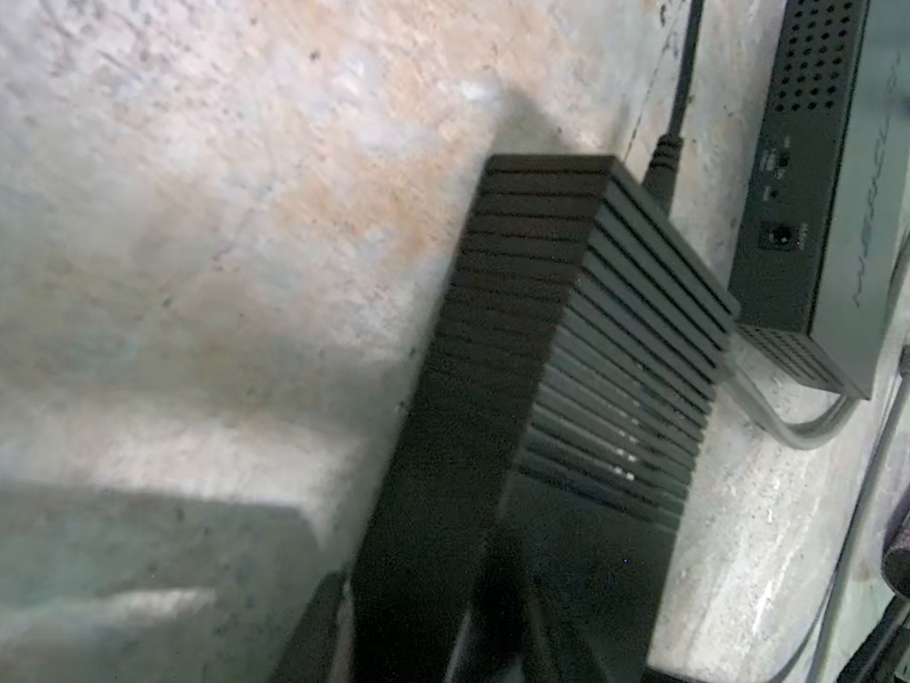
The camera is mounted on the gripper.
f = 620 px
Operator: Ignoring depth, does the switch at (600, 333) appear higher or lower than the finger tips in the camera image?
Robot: higher
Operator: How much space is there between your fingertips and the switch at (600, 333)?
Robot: 2.0 inches
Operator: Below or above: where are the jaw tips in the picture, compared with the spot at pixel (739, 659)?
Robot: above
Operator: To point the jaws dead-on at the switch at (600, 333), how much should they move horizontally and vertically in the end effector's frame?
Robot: 1.2 inches to the right and 1.1 inches up
